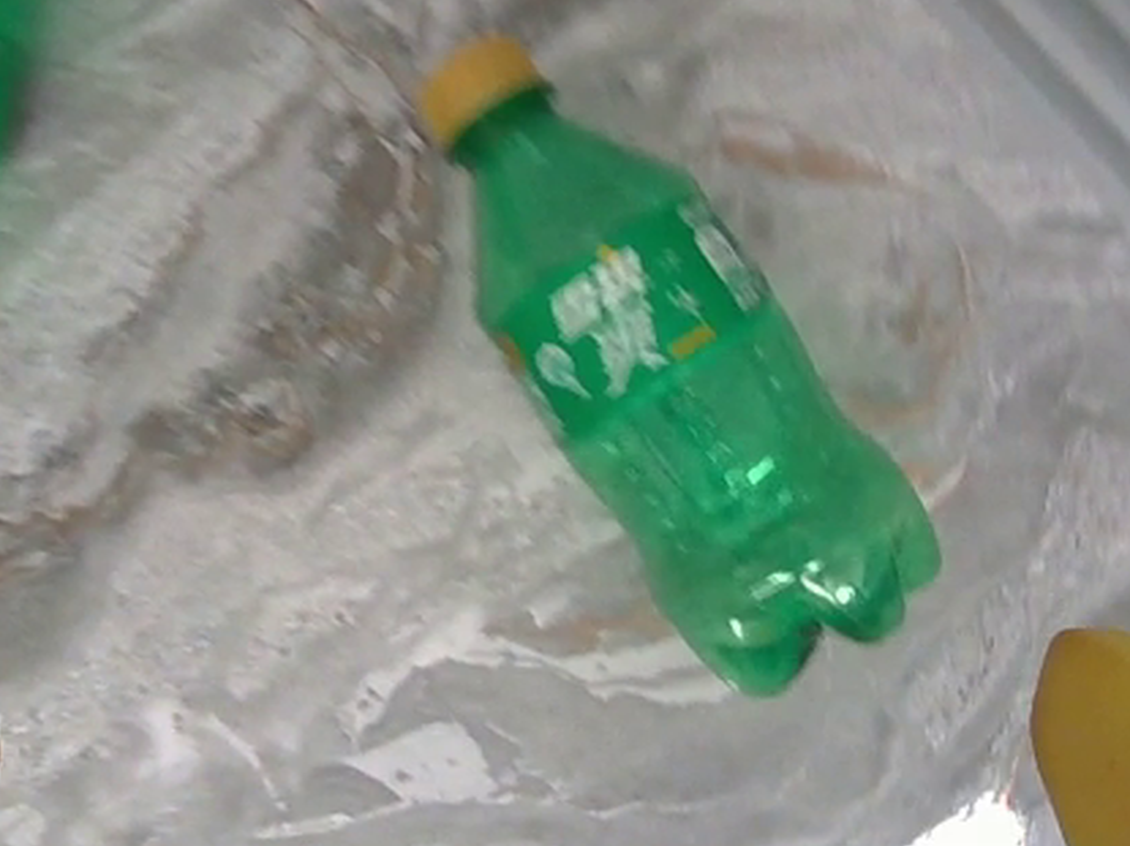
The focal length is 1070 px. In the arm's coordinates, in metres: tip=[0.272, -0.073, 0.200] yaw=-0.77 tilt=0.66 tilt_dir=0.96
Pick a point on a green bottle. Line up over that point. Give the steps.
Green bottle: at (780, 531)
Where the gripper would land: (598, 578)
Gap right in the image: about 0.040 m
Gap up in the image: about 0.012 m
Image right, in the arm's axes = (cos(yaw), sin(yaw)) = (cos(-0.77), sin(-0.77)) = (0.718, -0.696)
Image up, in the arm's axes = (-sin(yaw), cos(yaw)) = (0.696, 0.718)
Move = gap right * image right + gap up * image up = 0.040 * (0.718, -0.696) + 0.012 * (0.696, 0.718) = (0.037, -0.019) m
New position = tip + move = (0.272, -0.073) + (0.037, -0.019) = (0.309, -0.092) m
Distance to move = sqrt(0.037^2 + (-0.019)^2) = 0.042 m
Lined up already (within 0.02 m)? 0.042 >= 0.02, so no
